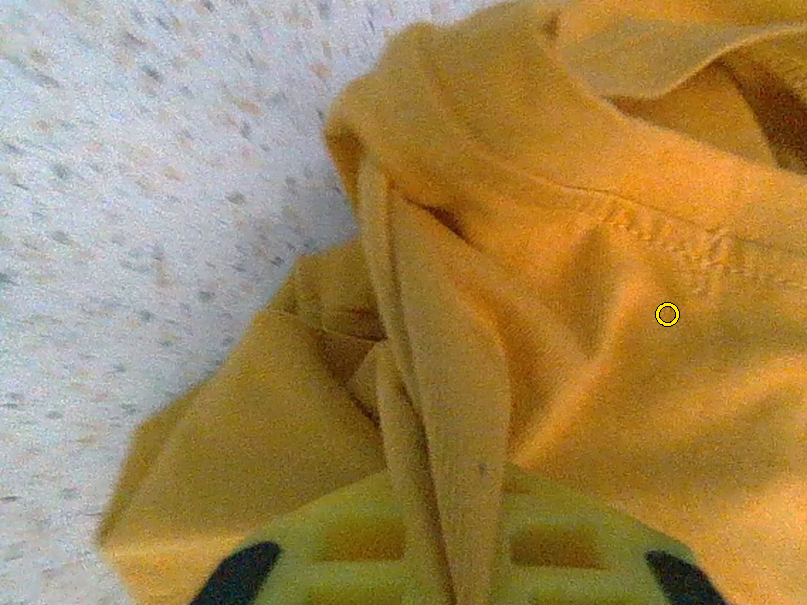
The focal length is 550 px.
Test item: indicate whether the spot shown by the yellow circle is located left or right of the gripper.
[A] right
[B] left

A

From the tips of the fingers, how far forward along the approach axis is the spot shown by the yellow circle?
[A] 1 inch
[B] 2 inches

B

